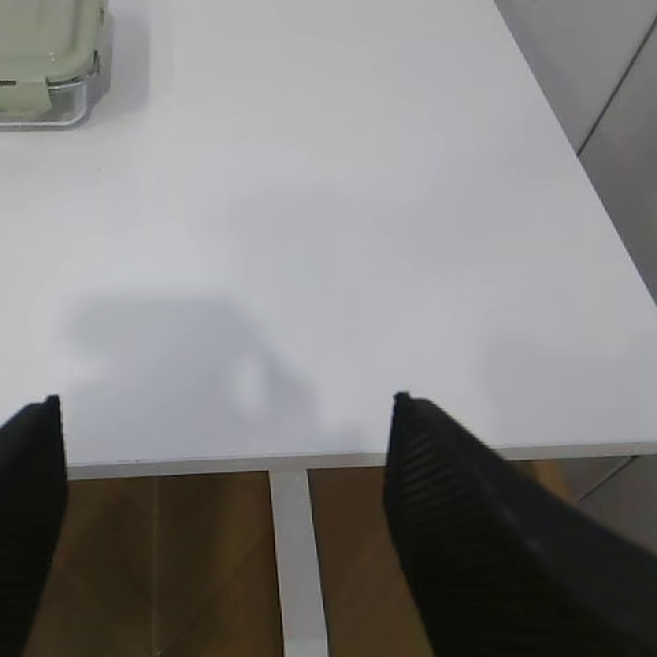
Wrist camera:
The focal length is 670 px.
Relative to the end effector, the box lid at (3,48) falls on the left.
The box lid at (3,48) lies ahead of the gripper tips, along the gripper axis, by 12.9 in.
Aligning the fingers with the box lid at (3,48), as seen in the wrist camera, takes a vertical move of 1.8 in up.
